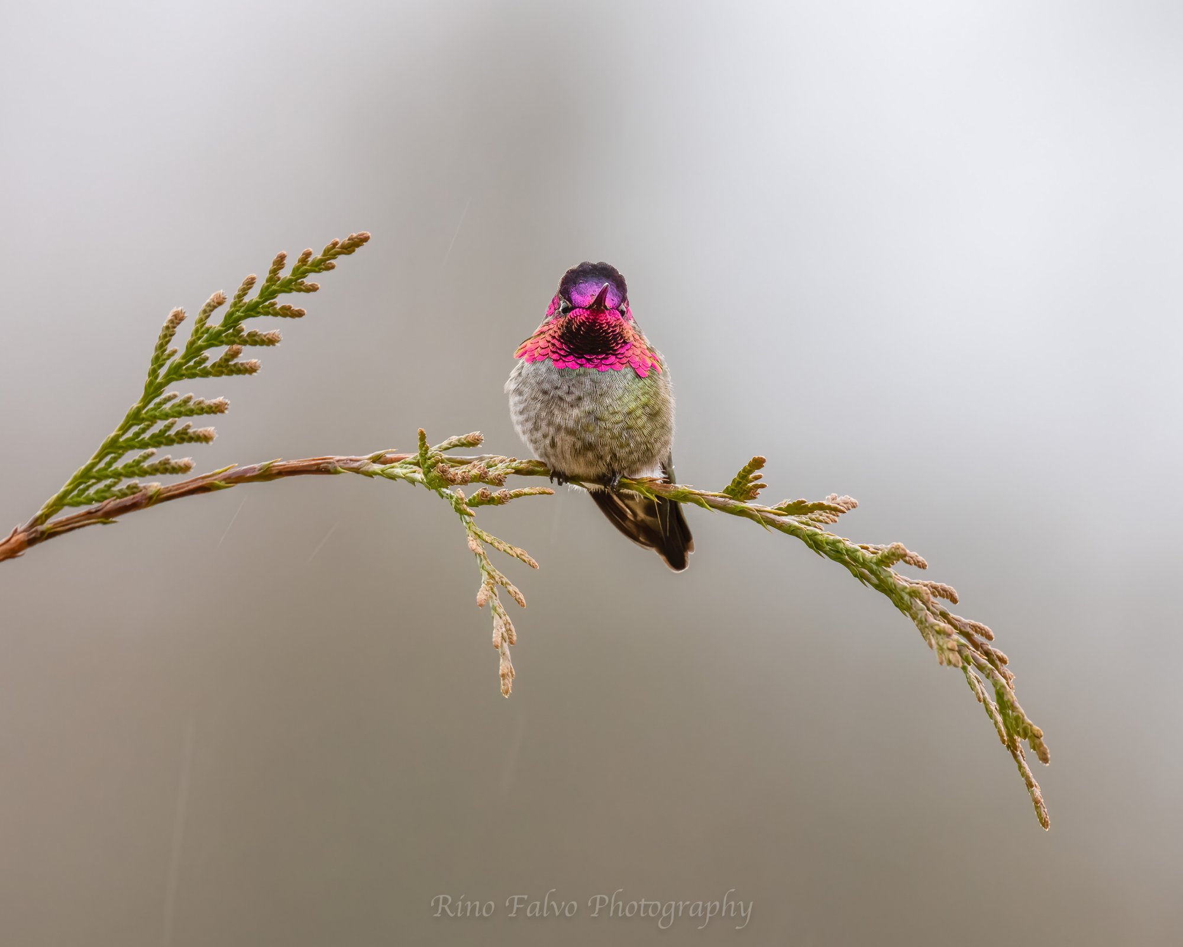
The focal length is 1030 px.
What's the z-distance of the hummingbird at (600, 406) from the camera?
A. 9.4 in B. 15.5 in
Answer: A
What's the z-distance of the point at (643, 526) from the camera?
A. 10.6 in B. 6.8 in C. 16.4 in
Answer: A
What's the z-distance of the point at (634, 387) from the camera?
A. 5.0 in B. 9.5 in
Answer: B
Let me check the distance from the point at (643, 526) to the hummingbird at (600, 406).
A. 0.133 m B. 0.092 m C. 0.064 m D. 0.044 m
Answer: D
